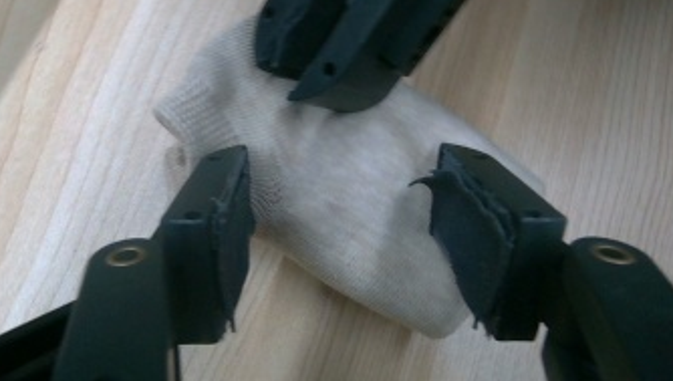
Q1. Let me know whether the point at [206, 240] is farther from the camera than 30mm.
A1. yes

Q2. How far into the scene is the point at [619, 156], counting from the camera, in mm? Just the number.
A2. 140

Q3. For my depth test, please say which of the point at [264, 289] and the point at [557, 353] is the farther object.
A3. point at [264, 289]

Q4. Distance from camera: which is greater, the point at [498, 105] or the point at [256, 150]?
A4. point at [498, 105]

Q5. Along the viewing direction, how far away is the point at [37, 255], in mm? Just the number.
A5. 123

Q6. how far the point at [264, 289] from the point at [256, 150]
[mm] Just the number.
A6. 47

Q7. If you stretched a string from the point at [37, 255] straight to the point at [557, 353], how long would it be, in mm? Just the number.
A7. 134

